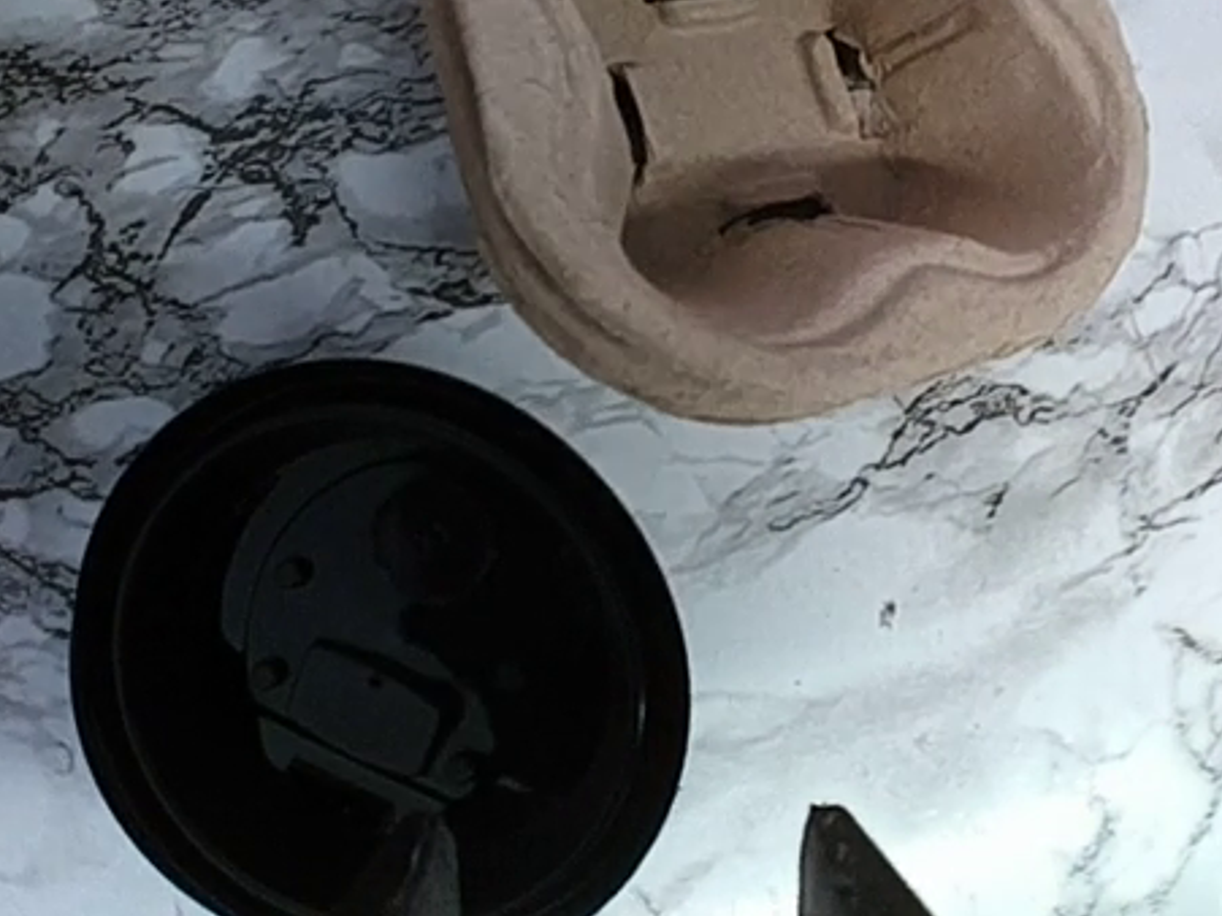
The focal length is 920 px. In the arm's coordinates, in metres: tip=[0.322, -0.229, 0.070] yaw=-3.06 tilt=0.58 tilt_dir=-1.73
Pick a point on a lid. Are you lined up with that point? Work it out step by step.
Lid: at (369, 602)
Where the gripper would land: (588, 759)
Gap right in the image ≈ -0.033 m
Gap up in the image ≈ 0.024 m
Image right, in the arm's axes = (cos(yaw), sin(yaw)) = (cos(-3.06), sin(-3.06)) = (-0.997, -0.082)
Image up, in the arm's axes = (-sin(yaw), cos(yaw)) = (0.082, -0.997)
Move = gap right × image right + gap up × image up = -0.033 × (-0.997, -0.082) + 0.024 × (0.082, -0.997) = (0.035, -0.021) m
New position = tip + move = (0.322, -0.229) + (0.035, -0.021) = (0.357, -0.250) m
Distance to move = √(0.035² + (-0.021)²) = 0.041 m
Lined up (within 0.02 m)? 0.041 ≥ 0.02, so no
